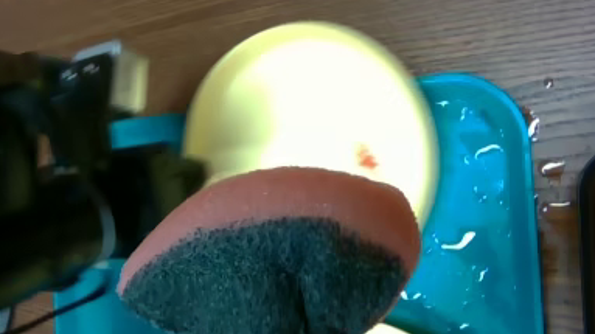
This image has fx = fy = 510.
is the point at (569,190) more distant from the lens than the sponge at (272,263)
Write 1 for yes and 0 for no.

1

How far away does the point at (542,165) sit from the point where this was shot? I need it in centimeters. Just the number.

31.1

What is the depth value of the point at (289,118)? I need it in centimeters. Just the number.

34.5

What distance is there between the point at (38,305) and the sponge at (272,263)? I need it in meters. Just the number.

0.507

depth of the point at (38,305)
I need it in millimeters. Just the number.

497

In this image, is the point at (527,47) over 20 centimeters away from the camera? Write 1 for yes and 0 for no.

1

